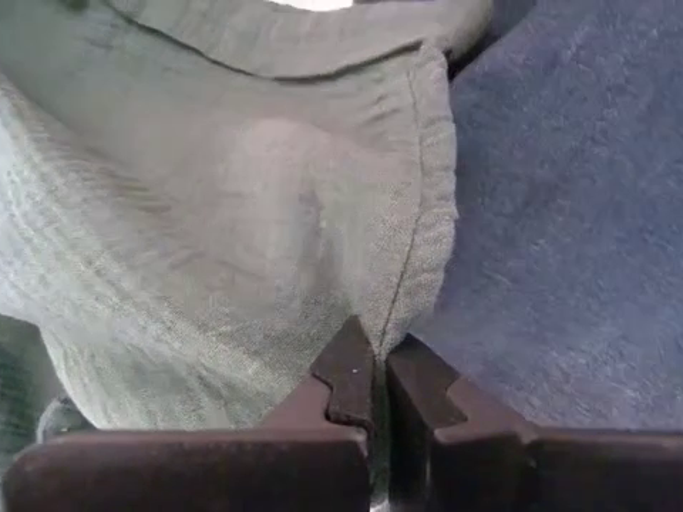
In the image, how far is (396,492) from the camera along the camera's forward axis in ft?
0.257

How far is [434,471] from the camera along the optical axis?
5.8 centimetres

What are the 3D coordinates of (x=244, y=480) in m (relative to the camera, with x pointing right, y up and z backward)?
(-0.007, -0.016, -0.033)

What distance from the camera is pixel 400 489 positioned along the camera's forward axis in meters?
0.075

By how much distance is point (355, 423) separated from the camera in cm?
5.9

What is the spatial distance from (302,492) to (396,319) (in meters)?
0.065

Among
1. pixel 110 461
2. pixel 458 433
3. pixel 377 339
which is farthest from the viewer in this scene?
pixel 377 339

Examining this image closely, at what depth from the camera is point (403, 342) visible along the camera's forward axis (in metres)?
0.087

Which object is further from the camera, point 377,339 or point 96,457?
point 377,339

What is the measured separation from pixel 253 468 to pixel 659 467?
3.0 centimetres

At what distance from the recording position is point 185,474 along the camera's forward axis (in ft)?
0.106

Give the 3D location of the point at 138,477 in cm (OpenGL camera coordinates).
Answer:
(-1.5, -1.6, -3.2)

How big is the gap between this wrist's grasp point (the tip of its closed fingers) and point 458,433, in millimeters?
54

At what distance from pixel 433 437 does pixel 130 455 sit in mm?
38

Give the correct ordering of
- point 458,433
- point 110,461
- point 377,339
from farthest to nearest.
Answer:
point 377,339 > point 458,433 > point 110,461

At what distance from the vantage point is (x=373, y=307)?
10.0cm

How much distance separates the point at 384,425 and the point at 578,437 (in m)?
0.051

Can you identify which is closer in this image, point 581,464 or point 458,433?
point 581,464

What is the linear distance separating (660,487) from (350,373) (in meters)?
0.045

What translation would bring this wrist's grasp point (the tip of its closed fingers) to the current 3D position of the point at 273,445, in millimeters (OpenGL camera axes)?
(-12, 5, 76)

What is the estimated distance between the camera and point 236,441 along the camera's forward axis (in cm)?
3.3

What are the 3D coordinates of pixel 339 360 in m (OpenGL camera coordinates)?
(0.000, -0.018, -0.078)

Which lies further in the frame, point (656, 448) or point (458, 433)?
point (458, 433)

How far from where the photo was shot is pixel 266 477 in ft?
0.107
